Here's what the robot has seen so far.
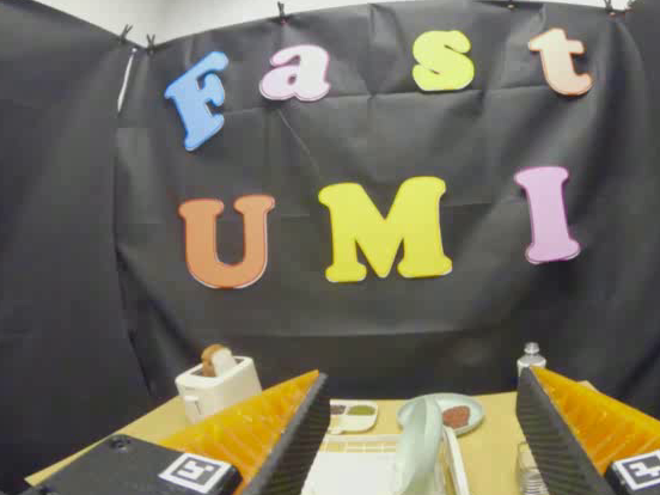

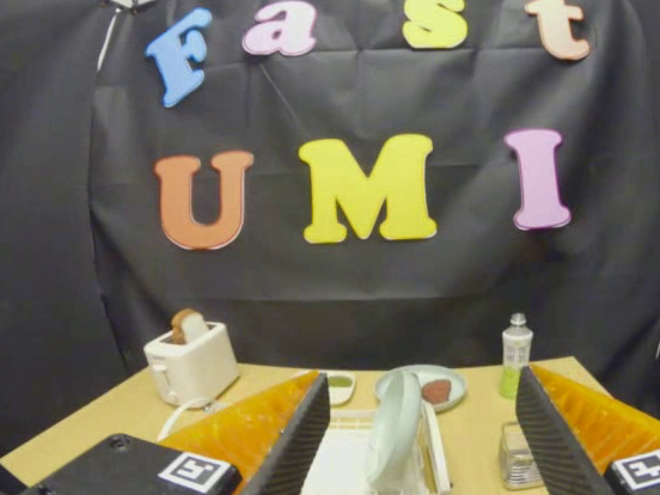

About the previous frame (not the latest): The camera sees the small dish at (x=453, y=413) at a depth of 75.1 centimeters.
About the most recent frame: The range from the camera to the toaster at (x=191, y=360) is 72.0 centimeters.
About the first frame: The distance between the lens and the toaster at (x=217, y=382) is 75.2 centimeters.
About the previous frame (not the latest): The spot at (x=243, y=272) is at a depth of 108.4 centimeters.
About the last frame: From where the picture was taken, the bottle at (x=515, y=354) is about 66.4 centimeters away.
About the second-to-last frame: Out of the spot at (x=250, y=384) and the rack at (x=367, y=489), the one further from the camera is the spot at (x=250, y=384).
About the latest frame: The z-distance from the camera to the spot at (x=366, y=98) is 90.8 centimeters.
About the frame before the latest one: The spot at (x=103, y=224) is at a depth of 108.0 centimeters.
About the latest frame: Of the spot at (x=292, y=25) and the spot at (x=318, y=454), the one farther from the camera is the spot at (x=292, y=25).
